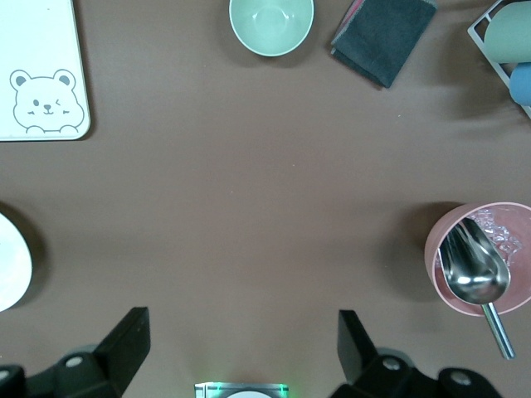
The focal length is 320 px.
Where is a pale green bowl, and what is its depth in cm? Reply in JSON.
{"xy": [271, 28], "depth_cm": 49.5}
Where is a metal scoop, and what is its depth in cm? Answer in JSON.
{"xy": [476, 271], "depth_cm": 52.8}
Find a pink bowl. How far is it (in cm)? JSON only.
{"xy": [513, 215], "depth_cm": 53.4}
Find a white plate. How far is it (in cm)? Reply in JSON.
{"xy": [15, 259], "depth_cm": 57.6}
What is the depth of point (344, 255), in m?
0.60
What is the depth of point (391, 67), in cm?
50.3
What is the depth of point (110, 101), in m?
0.53
